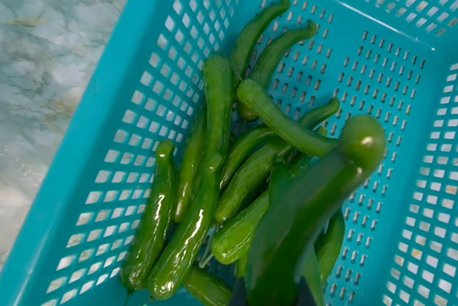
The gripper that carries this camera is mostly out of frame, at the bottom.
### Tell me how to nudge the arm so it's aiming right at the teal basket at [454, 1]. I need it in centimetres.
15.9 centimeters to the right, 7.8 centimeters up

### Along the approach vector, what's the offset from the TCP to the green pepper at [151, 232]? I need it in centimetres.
7.7 centimeters

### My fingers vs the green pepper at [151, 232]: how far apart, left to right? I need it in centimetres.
7.4 centimeters to the left

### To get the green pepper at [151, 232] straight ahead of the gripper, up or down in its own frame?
down

